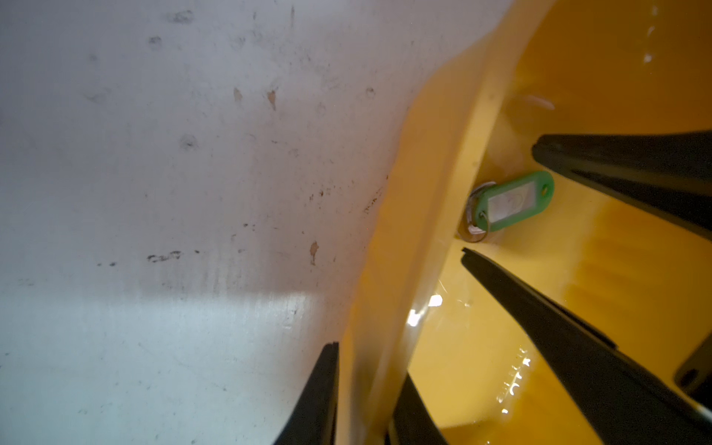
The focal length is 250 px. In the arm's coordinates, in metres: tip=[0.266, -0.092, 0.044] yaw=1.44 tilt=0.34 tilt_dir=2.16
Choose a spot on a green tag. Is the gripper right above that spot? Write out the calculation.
Green tag: pixel (513, 201)
Where the gripper would land: (339, 309)
Gap right in the picture: about 0.084 m
Gap up in the picture: about 0.050 m
Picture right, in the arm's axes = (cos(yaw), sin(yaw)) = (cos(1.44), sin(1.44)) = (0.130, 0.991)
Picture up, in the arm's axes = (-sin(yaw), cos(yaw)) = (-0.991, 0.130)
Move = gap right * picture right + gap up * picture up = 0.084 * (0.130, 0.991) + 0.050 * (-0.991, 0.130) = (-0.039, 0.090) m
Target = tip + move = (0.266, -0.092) + (-0.039, 0.090) = (0.227, -0.002) m
Length of the move = sqrt((-0.039)^2 + 0.090^2) = 0.098 m
Lined up (within 0.02 m)? 0.098 >= 0.02, so no
